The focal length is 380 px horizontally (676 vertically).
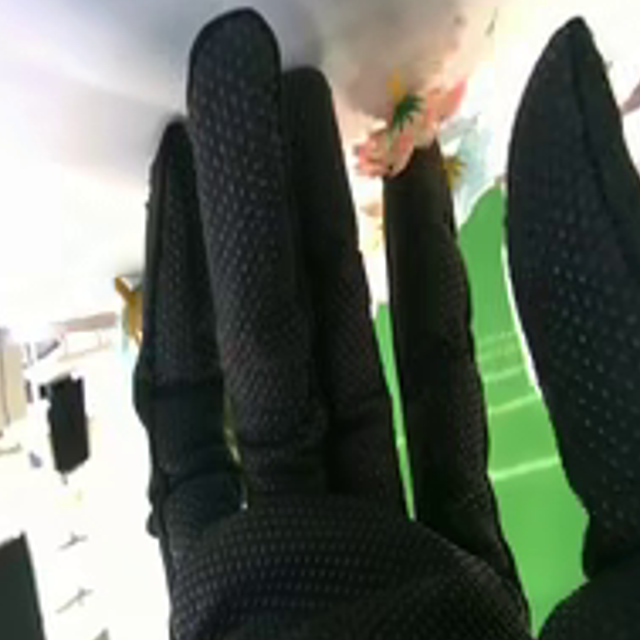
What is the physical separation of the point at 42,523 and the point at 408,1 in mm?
3178

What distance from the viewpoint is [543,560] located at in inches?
36.27

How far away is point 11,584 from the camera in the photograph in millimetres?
701

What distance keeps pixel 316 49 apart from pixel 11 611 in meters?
0.872

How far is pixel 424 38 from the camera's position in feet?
0.342

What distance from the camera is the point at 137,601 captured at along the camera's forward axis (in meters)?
2.560

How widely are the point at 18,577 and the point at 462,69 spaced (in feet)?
2.939

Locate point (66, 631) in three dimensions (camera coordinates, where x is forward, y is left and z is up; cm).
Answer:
(263.0, 172.2, -119.0)

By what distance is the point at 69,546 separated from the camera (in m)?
2.672

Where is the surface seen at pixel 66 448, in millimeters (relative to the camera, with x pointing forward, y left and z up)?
(1912, 1246, -356)

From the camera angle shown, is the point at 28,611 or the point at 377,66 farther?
the point at 28,611

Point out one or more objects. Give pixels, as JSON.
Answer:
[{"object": "soft pink flower", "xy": [397, 143]}]

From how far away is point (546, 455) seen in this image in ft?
2.931

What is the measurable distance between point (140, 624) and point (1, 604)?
214.4 centimetres

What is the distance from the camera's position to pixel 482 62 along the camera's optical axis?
0.125 metres

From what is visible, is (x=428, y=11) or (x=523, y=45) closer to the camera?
(x=428, y=11)

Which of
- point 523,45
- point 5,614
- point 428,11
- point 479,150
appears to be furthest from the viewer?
point 5,614

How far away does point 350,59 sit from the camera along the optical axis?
100 millimetres
